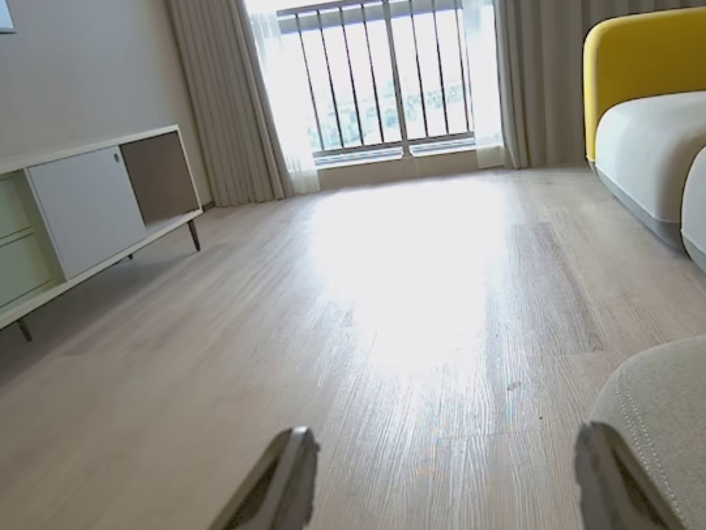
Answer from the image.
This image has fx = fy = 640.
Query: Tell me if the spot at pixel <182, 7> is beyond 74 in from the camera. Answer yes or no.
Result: yes
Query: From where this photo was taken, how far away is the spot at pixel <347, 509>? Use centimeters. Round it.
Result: 91
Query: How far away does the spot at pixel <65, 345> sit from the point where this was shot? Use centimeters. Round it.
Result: 184
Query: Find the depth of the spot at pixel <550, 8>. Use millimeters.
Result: 3045
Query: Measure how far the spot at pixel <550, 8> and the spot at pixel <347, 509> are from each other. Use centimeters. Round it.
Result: 279
